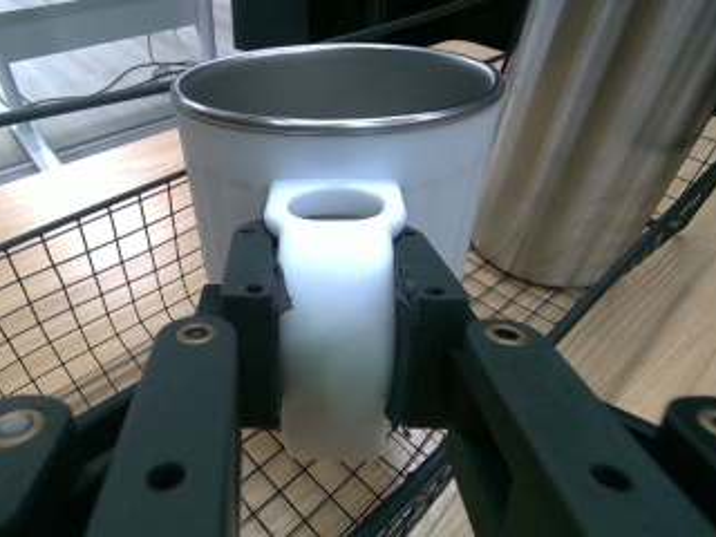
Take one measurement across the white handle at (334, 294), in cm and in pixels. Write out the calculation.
Physical size ≈ 5.7 cm
Endpoints: (334, 182), (334, 457)
Apparent size = 457 - 182 = 275 px
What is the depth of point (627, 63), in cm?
19.2
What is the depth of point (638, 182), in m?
0.219
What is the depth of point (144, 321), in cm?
24.4
